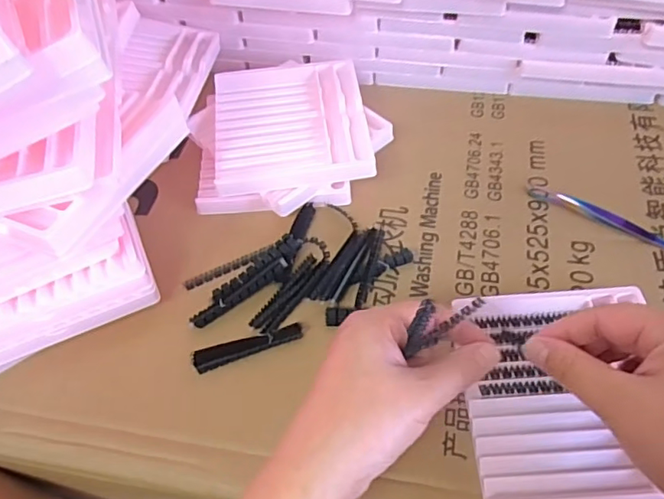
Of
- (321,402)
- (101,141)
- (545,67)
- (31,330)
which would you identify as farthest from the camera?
(545,67)

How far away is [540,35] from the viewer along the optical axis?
50.1cm

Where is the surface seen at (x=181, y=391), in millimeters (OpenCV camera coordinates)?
(-103, 97, 375)

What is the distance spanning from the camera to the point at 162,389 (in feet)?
1.235

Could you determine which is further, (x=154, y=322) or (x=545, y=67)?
(x=545, y=67)

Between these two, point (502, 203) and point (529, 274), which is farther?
point (502, 203)

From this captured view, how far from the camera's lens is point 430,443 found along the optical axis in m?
0.348

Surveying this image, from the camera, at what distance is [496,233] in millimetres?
447

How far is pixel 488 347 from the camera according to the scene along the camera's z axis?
308 millimetres

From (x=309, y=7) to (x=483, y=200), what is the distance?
0.786 feet

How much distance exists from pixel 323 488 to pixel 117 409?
6.88 inches

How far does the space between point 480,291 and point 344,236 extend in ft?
0.372

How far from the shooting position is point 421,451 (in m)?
0.347

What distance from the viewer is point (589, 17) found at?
1.545 ft

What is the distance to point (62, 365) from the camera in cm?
39.3

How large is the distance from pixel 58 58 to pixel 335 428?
8.63 inches

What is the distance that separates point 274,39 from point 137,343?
1.083ft

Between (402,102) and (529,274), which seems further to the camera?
(402,102)

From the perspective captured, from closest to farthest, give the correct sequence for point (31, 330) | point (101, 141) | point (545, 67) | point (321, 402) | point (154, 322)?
point (321, 402) < point (101, 141) < point (31, 330) < point (154, 322) < point (545, 67)

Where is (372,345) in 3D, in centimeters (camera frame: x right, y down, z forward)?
(2.2, 5.1, 29.2)

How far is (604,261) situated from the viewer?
1.379 ft

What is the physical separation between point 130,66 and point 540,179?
37.7cm

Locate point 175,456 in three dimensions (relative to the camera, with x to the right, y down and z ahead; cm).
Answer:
(-9.8, 13.0, 34.5)
